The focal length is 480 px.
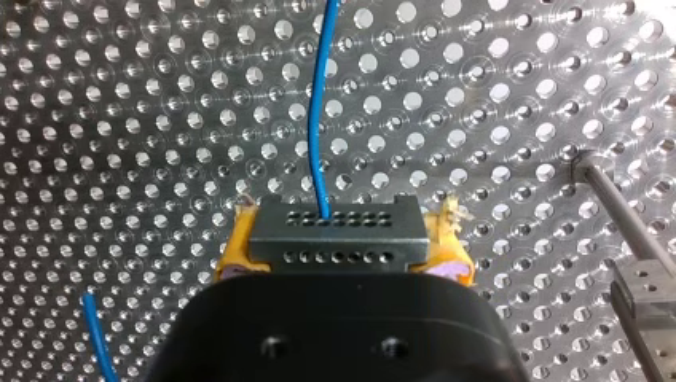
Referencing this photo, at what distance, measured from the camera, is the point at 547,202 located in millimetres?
237

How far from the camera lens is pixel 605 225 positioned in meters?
0.235

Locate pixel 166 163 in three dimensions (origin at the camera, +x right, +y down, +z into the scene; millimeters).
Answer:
(-100, -20, 281)

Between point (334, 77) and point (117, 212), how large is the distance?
168 mm

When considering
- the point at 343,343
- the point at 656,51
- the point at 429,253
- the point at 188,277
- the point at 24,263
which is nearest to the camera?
the point at 343,343

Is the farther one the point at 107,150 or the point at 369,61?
the point at 107,150

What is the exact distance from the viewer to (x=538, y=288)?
0.256 m

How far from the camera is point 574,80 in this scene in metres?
0.214

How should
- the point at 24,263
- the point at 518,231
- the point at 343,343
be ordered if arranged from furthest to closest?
the point at 24,263, the point at 518,231, the point at 343,343

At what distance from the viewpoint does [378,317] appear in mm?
77

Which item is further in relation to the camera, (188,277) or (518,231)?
(188,277)

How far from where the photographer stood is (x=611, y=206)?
18.7 centimetres

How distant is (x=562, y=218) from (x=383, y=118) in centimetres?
10.2

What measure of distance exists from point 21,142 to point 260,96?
0.166 meters

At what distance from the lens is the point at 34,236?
32.8cm

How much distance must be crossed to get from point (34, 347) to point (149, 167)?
204mm

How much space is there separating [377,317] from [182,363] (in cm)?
3.0

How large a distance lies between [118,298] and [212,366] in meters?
0.298

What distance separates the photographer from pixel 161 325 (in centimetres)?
33.2

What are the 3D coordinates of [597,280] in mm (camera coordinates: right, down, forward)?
(134, 43, 246)

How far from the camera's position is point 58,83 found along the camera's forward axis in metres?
0.278

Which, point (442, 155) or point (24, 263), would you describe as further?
point (24, 263)

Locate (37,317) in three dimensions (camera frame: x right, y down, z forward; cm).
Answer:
(-22.5, 9.1, 36.0)
